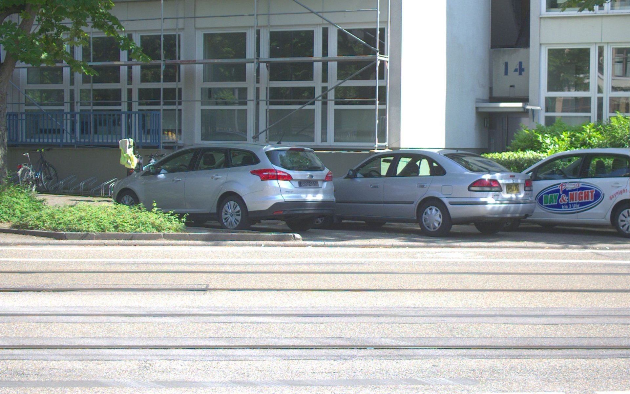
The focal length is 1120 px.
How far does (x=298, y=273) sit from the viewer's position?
12903 millimetres

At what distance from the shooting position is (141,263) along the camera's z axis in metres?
14.2

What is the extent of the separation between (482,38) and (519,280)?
19.9 meters

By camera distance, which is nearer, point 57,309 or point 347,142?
point 57,309

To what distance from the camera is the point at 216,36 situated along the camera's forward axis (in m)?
28.7

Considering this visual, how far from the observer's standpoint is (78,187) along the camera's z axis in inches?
1102

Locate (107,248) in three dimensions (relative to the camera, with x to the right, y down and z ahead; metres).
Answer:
(-3.00, 0.81, 16.45)

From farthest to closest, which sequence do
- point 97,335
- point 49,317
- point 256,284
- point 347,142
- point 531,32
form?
1. point 531,32
2. point 347,142
3. point 256,284
4. point 49,317
5. point 97,335

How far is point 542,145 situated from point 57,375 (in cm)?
2324

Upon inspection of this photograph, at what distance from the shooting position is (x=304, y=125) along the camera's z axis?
27.3 metres

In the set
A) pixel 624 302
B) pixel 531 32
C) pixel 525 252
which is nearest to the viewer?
pixel 624 302

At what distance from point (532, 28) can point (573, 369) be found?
3018 cm

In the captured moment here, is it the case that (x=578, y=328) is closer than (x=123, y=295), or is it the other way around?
(x=578, y=328)

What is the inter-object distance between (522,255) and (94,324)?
7.93m

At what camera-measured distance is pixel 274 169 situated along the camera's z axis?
703 inches

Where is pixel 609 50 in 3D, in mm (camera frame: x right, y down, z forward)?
(8223, -3925, 31220)

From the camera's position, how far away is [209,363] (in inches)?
310

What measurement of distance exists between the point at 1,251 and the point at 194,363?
342 inches

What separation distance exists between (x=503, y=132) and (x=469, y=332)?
24.7 metres

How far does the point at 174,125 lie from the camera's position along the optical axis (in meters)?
27.8

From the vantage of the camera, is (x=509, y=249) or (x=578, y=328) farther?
(x=509, y=249)

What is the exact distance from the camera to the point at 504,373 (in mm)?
7694

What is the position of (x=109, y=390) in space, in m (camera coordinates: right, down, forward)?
(-1.29, 1.25, 7.16)
